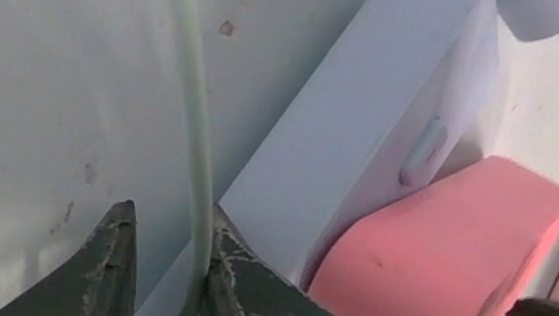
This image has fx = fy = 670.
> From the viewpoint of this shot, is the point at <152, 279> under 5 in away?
No
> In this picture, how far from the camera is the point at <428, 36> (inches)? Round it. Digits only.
6
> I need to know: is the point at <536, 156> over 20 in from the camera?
No
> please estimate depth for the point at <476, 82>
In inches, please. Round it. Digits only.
7
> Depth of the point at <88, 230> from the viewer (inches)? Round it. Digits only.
6
